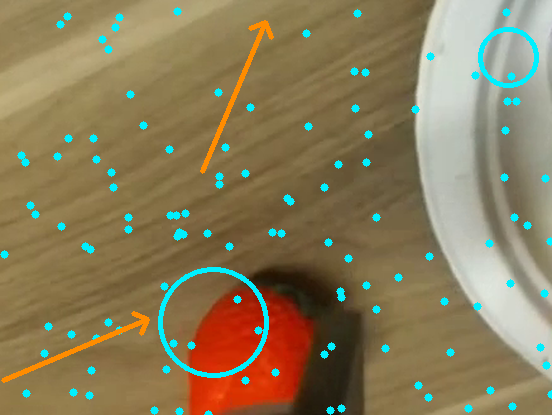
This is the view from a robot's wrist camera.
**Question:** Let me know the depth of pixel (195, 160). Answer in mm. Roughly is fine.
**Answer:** 280 millimeters

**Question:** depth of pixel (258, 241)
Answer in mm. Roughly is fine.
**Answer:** 290 millimeters

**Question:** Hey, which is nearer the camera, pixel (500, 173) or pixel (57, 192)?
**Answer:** pixel (500, 173)

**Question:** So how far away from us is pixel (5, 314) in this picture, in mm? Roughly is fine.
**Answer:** 323 millimeters

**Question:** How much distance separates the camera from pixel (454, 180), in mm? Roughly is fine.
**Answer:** 243 millimeters

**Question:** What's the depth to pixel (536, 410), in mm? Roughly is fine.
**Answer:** 304 millimeters

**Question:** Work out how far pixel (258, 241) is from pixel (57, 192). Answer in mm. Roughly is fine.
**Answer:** 61 millimeters

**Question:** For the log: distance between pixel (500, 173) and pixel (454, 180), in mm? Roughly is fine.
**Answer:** 15 millimeters

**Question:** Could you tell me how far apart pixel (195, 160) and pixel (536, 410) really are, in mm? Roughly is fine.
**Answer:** 140 millimeters

